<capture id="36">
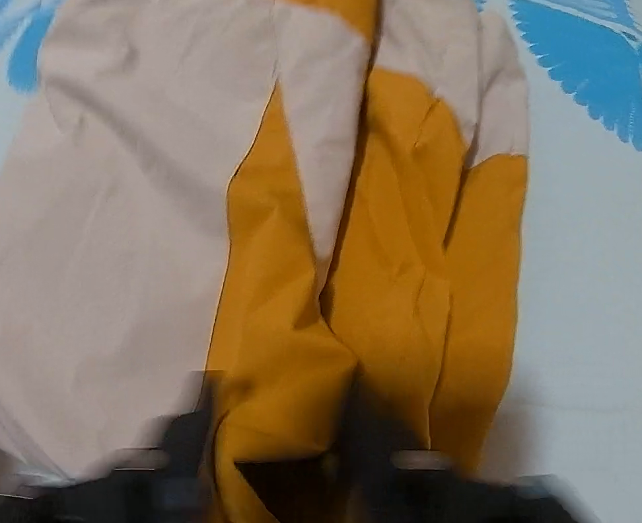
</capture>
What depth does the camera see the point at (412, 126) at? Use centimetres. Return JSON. {"value_cm": 18.1}
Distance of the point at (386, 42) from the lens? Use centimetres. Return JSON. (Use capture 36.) {"value_cm": 19.6}
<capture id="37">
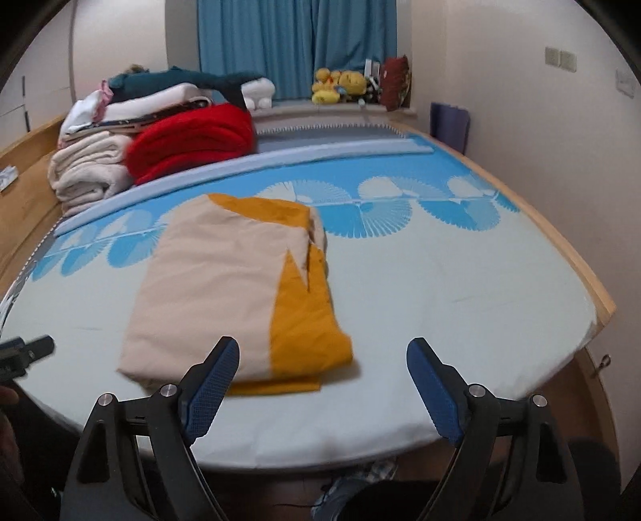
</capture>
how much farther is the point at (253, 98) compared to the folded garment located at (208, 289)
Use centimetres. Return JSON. {"value_cm": 83.1}
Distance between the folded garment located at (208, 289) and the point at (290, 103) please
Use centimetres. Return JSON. {"value_cm": 147.5}
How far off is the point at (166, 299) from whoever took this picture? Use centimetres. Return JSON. {"value_cm": 28.0}
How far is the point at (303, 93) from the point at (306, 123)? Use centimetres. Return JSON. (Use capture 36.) {"value_cm": 1.7}
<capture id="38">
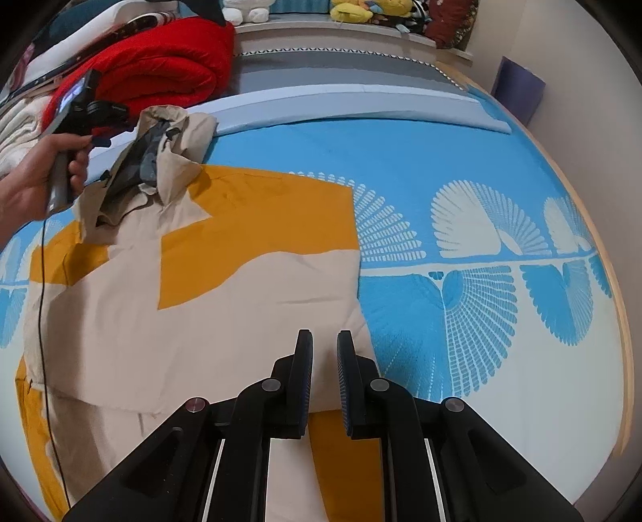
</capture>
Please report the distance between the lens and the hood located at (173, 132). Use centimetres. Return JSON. {"value_cm": 25.9}
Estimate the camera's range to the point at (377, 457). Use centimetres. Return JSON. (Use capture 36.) {"value_cm": 7.5}
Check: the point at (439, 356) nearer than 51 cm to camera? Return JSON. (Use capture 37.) {"value": true}
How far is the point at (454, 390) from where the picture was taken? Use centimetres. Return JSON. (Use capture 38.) {"value_cm": 20.7}
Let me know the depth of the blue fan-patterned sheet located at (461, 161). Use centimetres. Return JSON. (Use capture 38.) {"value_cm": 37.1}
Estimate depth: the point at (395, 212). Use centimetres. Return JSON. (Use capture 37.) {"value_cm": 53.3}
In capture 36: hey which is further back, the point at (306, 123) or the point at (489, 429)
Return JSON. {"value": "point at (489, 429)"}
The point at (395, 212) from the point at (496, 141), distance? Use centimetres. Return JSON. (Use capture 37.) {"value_cm": 92.0}
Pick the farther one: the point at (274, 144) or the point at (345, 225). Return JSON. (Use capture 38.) {"value": "point at (274, 144)"}
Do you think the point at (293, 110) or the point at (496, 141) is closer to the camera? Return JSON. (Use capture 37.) {"value": "point at (496, 141)"}
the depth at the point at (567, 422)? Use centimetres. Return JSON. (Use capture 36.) {"value_cm": 18.9}
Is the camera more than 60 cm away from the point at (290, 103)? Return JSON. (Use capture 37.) {"value": true}
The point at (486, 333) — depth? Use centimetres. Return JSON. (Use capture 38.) {"value_cm": 23.4}
